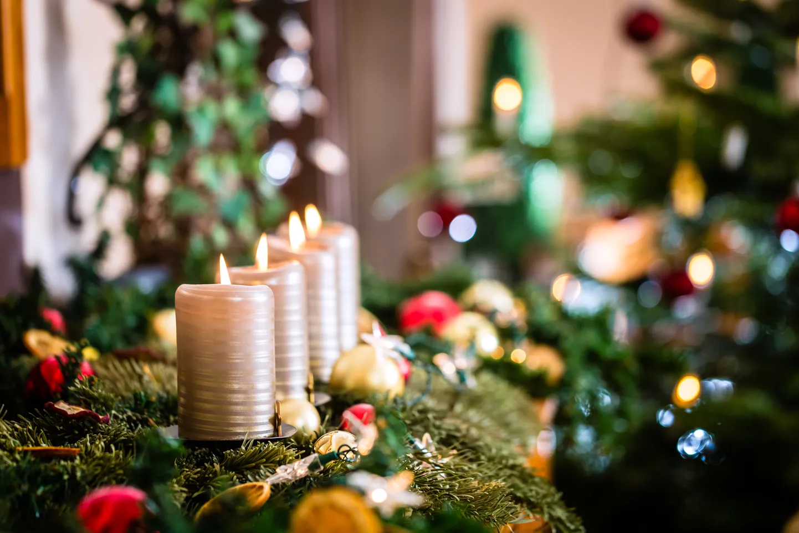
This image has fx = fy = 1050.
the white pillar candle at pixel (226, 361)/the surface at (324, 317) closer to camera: the white pillar candle at pixel (226, 361)
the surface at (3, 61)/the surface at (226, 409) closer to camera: the surface at (226, 409)
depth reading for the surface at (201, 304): 64 cm
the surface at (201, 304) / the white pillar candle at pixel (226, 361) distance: 4 cm
